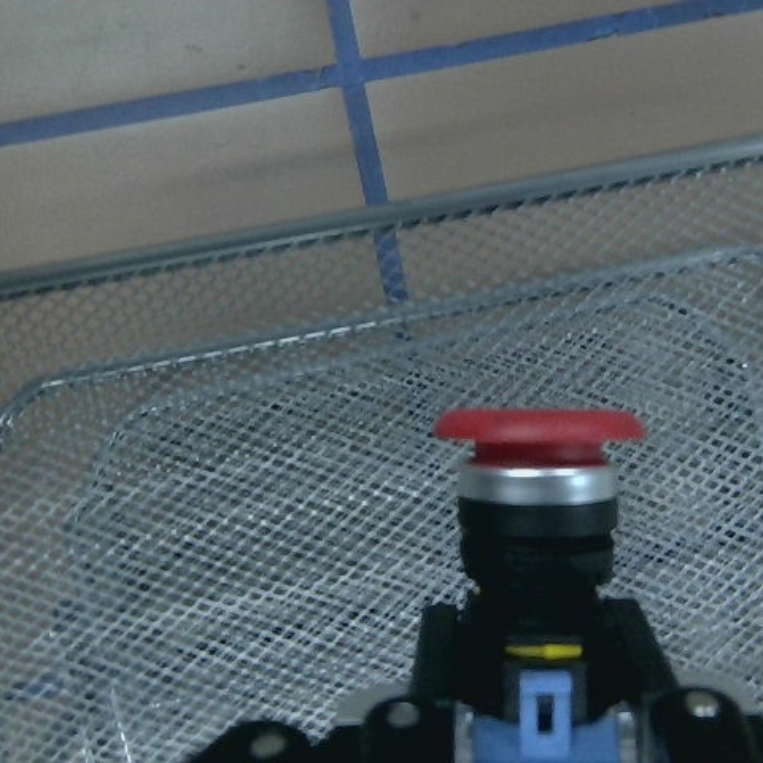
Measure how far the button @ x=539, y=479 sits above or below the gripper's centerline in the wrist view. Up by 42 millimetres.
